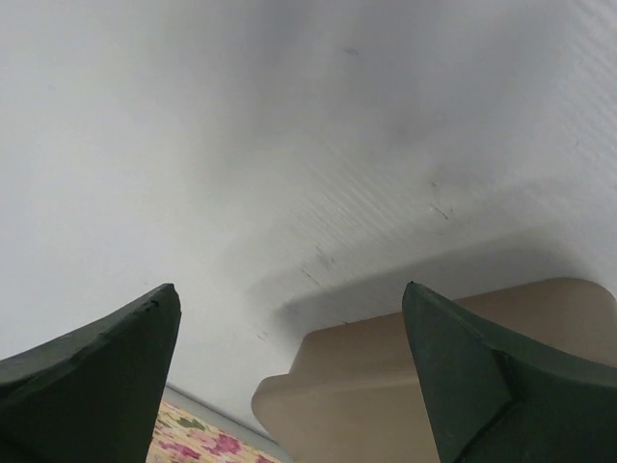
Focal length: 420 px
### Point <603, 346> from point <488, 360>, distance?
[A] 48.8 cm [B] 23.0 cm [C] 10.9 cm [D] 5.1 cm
C

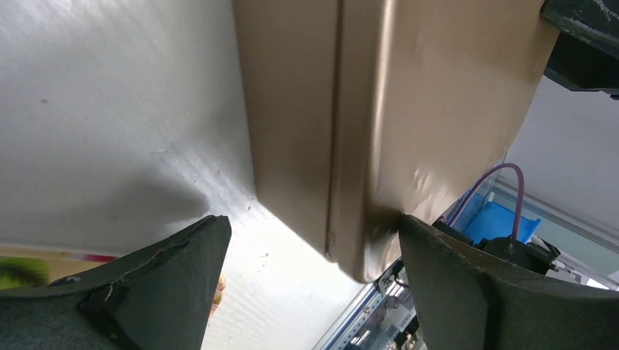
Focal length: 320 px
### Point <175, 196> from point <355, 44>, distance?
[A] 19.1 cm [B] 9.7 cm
B

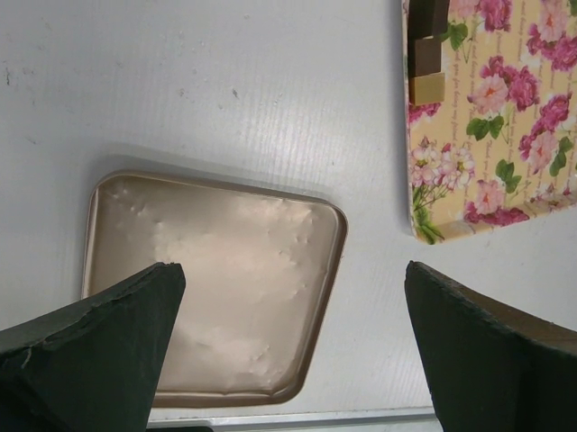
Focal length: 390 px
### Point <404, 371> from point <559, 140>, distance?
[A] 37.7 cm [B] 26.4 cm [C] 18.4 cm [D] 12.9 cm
B

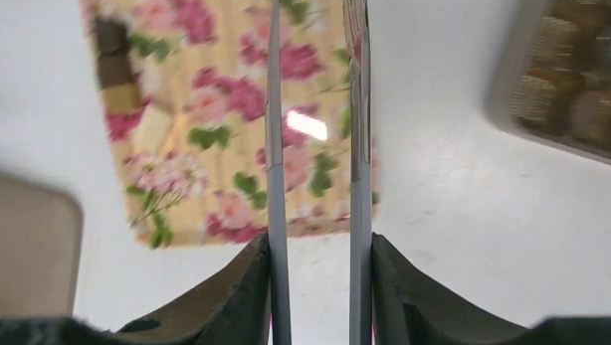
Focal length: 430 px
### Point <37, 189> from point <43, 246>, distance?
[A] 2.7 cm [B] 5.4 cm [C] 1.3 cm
B

